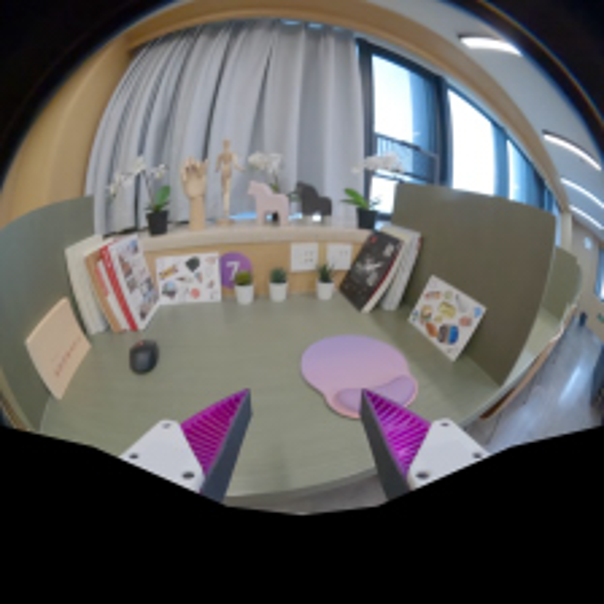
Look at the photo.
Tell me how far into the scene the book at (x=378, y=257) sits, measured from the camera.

Its depth is about 68.6 centimetres.

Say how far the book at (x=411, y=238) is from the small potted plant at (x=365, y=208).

approx 23.7 centimetres

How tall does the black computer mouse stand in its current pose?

It's 4.0 centimetres tall.

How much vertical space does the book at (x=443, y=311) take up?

Its top is 12.8 centimetres up.

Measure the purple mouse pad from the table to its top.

I'd say 1.9 centimetres.

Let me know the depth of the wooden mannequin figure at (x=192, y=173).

60.4 centimetres, roughly.

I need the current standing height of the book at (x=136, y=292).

Its top is 22.7 centimetres up.

